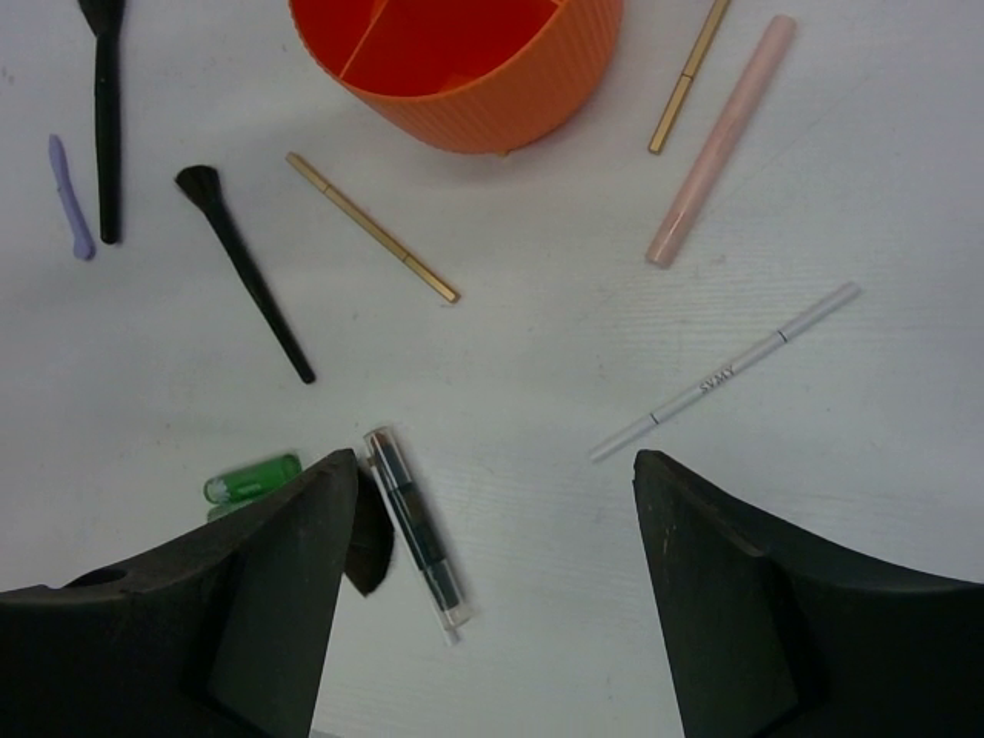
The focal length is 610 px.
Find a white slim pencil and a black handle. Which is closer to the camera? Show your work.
White slim pencil: pixel (838, 299), depth ≈ 28.5 cm
Black handle: pixel (108, 46), depth ≈ 43.3 cm
Comparison: 28.5 < 43.3
Closer to the camera: white slim pencil
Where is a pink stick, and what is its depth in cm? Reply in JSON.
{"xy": [777, 39], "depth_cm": 29.1}
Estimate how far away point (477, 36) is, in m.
0.303
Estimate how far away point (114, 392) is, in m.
0.441
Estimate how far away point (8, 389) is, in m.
0.479
